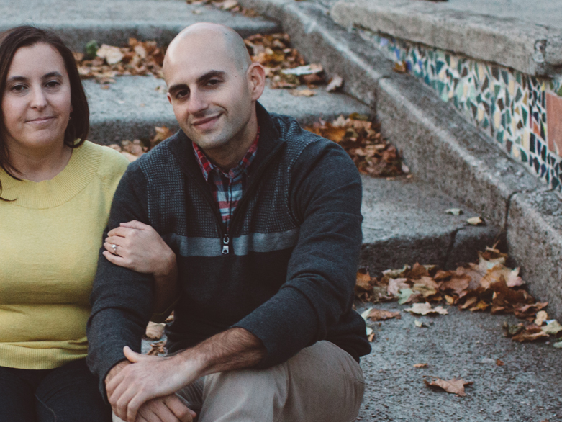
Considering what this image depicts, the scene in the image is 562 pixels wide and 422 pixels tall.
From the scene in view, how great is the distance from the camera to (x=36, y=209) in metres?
3.01

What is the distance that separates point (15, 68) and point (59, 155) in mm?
294

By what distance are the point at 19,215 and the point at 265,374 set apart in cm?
79

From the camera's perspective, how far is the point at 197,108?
2.83 m

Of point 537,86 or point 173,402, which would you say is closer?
point 173,402

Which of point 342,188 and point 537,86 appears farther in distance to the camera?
point 537,86

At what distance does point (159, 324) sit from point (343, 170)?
3.70ft

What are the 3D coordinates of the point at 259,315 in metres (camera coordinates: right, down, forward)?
(-0.05, 0.24, 2.69)

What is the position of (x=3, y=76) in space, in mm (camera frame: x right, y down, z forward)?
(-720, -353, 2934)

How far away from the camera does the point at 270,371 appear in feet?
9.05

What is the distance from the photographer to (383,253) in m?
4.26

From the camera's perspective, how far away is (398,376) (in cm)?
361

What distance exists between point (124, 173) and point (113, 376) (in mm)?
633

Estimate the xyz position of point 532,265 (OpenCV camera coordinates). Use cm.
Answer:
(85, 19, 411)

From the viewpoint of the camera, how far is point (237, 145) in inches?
115

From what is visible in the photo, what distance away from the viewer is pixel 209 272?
2948 millimetres

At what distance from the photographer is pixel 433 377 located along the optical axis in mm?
3586

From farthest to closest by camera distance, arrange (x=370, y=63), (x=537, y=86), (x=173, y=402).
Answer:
(x=370, y=63)
(x=537, y=86)
(x=173, y=402)

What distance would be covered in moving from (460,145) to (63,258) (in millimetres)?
2148

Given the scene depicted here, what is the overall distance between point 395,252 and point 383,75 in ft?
4.38

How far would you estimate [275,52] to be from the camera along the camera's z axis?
6.17 m

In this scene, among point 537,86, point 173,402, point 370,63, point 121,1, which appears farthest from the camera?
point 121,1

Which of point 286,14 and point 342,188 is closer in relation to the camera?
point 342,188
